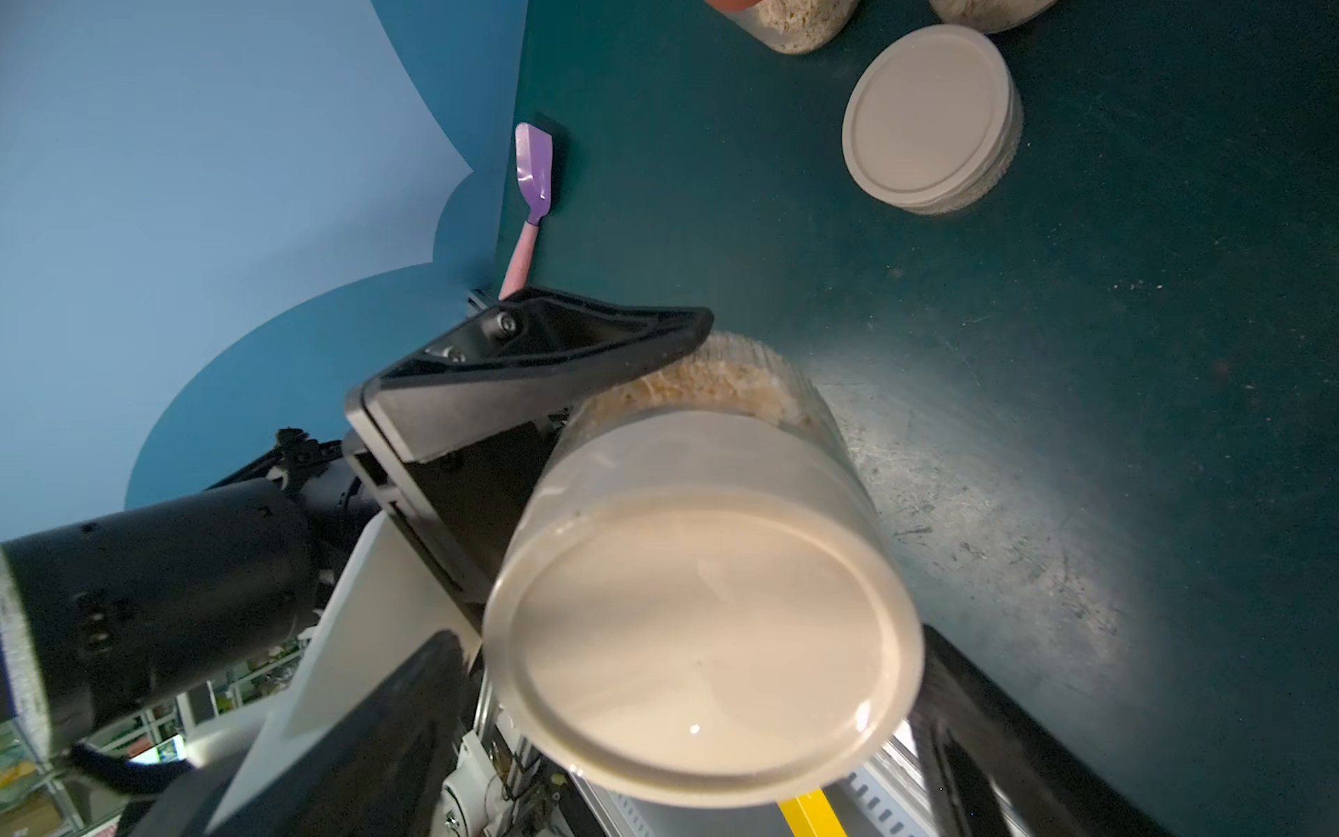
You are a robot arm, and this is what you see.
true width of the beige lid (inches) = 3.0
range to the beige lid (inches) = 3.4
